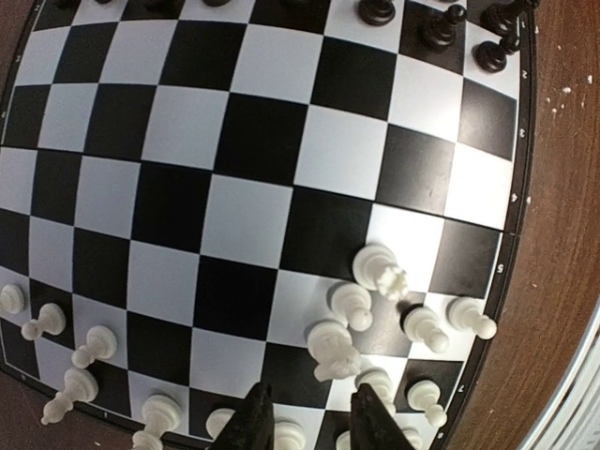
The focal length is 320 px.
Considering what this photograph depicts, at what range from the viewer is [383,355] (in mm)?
128

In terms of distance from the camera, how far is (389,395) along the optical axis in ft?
0.419

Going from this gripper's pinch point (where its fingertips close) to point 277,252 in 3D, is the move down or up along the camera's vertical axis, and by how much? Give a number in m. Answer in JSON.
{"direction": "up", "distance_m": 0.046}

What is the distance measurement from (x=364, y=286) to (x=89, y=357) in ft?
0.387

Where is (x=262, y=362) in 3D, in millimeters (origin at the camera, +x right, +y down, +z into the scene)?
(-20, 54, 125)

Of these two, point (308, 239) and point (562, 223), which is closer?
point (308, 239)

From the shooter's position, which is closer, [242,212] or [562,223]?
[242,212]

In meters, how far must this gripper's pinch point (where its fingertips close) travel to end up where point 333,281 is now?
0.046

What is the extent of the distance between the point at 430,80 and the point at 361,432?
0.131 m

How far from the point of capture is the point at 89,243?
0.380ft

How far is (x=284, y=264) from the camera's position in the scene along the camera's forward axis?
121 mm

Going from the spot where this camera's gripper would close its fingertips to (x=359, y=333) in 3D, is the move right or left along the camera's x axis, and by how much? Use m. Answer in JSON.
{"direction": "right", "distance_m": 0.020}

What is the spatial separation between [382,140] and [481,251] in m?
0.065

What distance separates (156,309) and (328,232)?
7.9 centimetres

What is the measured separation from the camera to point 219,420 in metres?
0.123

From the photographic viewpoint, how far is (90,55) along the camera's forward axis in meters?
0.106

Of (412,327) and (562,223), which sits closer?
(412,327)

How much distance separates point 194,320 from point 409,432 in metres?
0.118

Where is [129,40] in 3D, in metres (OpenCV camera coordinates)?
(-0.079, -0.085, 0.106)

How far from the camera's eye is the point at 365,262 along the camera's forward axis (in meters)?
0.115

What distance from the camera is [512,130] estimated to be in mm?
120

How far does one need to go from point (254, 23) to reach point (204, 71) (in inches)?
1.13

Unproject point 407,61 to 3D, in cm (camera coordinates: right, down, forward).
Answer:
(4.1, -7.2, 11.4)

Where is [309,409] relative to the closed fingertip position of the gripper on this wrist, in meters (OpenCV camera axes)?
(0.000, 0.027, 0.036)

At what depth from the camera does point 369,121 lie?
116mm
